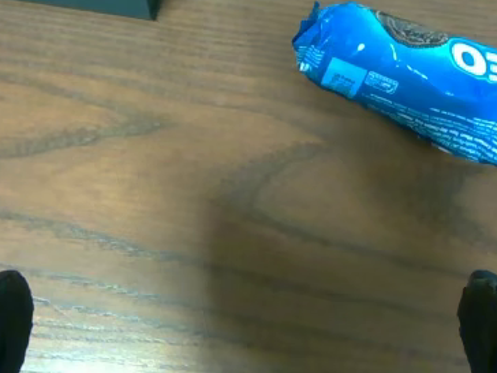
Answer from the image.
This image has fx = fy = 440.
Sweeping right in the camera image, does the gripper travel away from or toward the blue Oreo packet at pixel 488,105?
toward
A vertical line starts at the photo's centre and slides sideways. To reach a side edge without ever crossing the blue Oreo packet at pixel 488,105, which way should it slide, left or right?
left
